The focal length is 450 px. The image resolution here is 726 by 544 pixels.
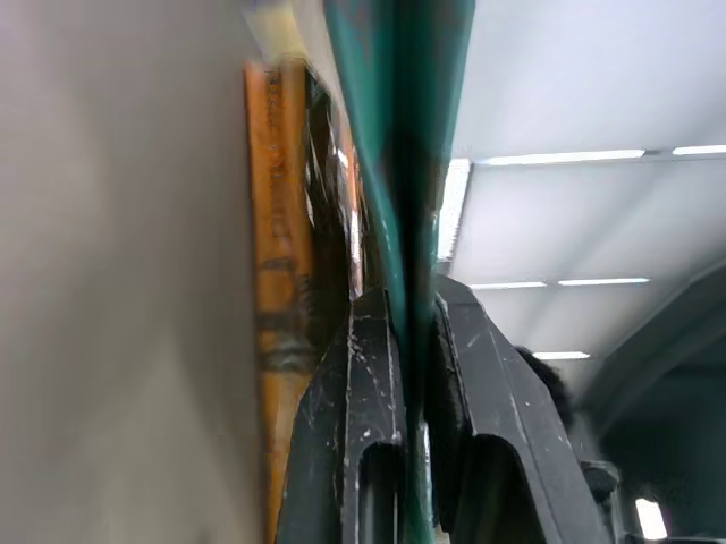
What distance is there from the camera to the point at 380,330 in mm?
72

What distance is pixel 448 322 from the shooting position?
0.237 ft

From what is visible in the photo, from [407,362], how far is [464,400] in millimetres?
15

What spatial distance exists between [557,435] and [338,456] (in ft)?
0.10

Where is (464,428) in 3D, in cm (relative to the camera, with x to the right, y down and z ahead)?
(1.4, 2.1, 6.1)

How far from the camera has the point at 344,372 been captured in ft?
0.22

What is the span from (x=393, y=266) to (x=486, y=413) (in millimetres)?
26

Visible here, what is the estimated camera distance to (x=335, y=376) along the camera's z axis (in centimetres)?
6.6

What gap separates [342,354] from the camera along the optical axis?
2.71 inches

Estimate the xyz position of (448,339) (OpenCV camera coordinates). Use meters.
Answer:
(0.013, 0.010, 0.070)

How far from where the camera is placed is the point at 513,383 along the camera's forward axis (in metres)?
0.07

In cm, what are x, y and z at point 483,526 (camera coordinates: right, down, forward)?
(1.7, 3.7, 6.4)

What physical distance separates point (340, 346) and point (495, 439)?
2.6 cm

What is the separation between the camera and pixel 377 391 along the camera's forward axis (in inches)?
2.51

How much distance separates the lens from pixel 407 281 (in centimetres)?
7.4

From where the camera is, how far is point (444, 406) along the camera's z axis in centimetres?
6.6
